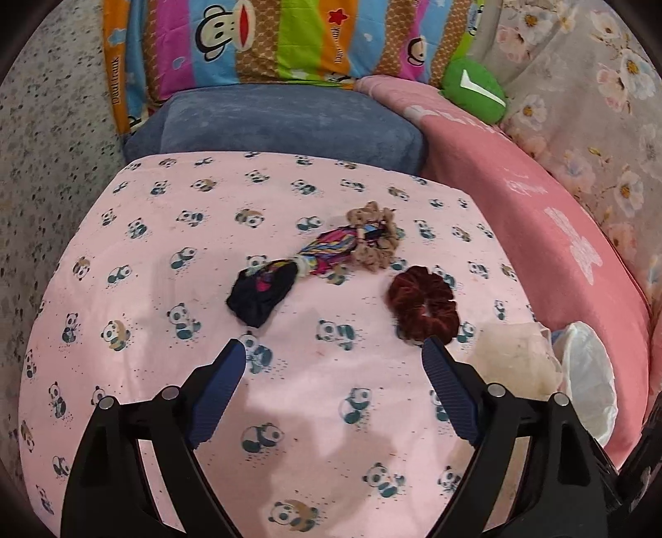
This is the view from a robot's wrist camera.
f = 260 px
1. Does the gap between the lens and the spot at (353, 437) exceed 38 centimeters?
no
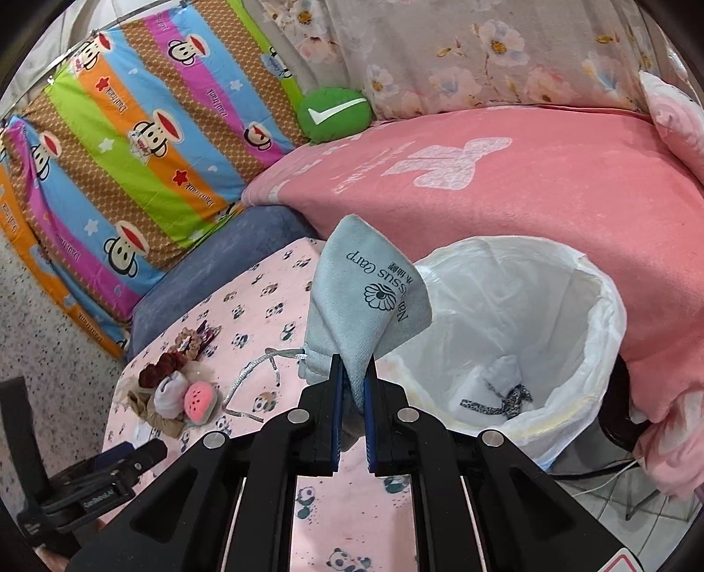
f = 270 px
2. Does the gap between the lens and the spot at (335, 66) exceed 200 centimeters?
no
